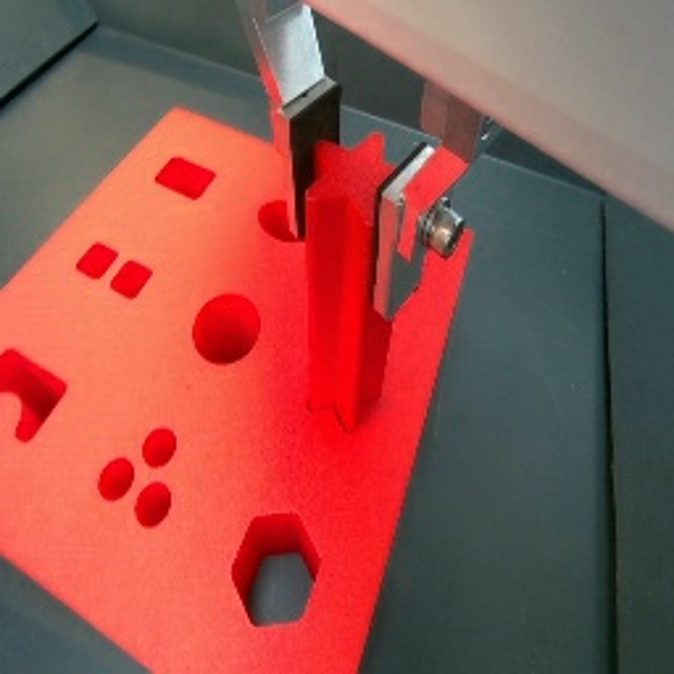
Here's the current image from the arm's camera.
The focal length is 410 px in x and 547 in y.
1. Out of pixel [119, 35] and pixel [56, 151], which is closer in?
I'd say pixel [56, 151].
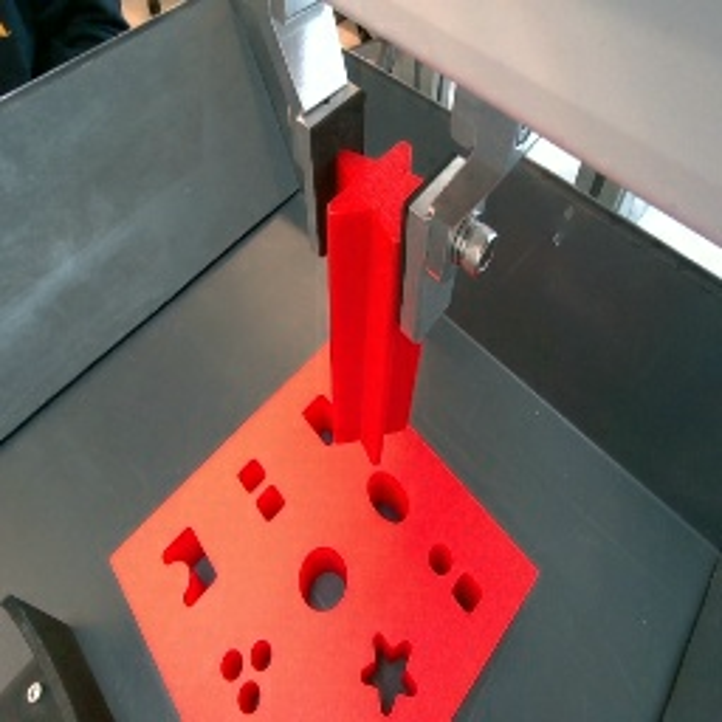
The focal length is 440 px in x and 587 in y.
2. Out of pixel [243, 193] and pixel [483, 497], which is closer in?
I'd say pixel [483, 497].
